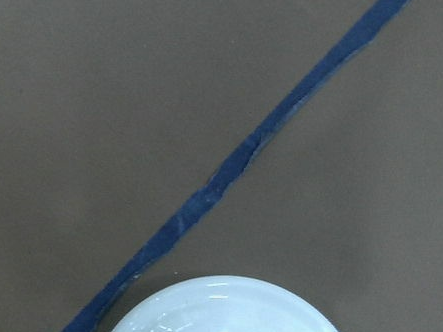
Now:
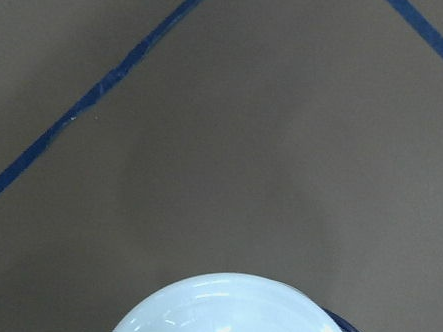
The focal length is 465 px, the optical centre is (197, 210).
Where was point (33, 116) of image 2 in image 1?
[71, 280]
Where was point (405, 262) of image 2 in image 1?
out of view
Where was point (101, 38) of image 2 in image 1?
[177, 146]
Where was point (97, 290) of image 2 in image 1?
out of view
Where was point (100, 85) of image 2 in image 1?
[180, 223]
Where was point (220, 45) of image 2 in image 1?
[376, 148]
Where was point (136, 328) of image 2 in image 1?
moved
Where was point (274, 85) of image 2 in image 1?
out of view
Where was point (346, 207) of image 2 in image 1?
out of view
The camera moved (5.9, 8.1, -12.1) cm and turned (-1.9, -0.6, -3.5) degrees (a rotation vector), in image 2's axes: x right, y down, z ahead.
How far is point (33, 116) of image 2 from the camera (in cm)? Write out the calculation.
In image 1: (71, 280)
Lens distortion: small
Corrected for the turn = (71, 280) rotated by (1.9, 0.6, 3.5) degrees = (73, 257)
Parallax in y = 257 − 116 = 141 px
Pixels from centre = 257 − 210 = 47 px
Depth = (focal length × move down − pixels from centre × move ahead) ÷ parallax = (465 × 8.1 − 47 × (-12.1)) ÷ 141 = (3766.5 − (-568.7)) ÷ 141 = 4335.2 ÷ 141 = 30.7 cm
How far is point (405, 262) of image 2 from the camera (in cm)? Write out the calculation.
In image 1: out of view, so can't triangulate
Depth ≈ 29.9 cm
